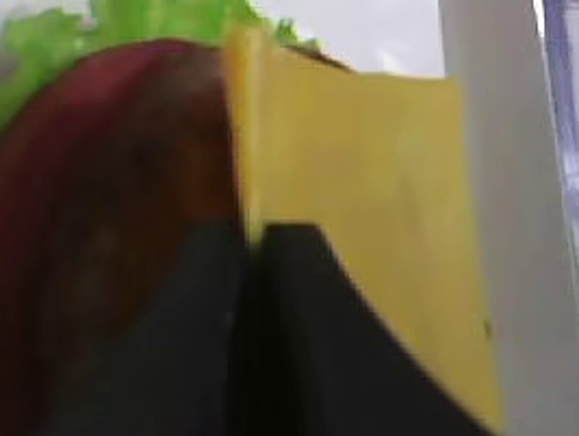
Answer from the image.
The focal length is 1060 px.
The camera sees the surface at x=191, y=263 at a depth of 10.7 cm.
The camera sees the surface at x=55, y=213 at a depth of 13.7 cm.
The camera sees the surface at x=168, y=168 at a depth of 13.8 cm.
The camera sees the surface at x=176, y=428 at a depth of 7.9 cm.
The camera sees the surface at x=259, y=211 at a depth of 12.2 cm.
